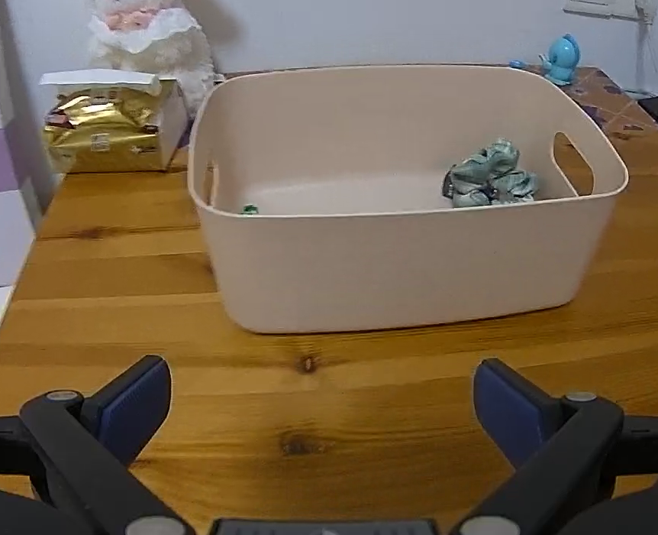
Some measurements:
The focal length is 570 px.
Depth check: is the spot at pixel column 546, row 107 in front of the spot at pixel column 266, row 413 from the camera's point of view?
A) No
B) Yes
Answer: A
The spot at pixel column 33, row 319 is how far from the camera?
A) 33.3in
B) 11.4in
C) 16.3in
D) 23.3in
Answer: C
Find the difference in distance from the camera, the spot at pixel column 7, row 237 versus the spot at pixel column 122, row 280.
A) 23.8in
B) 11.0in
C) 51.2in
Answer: B
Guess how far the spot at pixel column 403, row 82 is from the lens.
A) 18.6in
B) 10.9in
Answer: A
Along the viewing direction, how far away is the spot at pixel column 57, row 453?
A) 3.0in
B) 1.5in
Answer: A
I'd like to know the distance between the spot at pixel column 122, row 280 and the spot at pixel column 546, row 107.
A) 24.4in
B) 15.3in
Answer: B
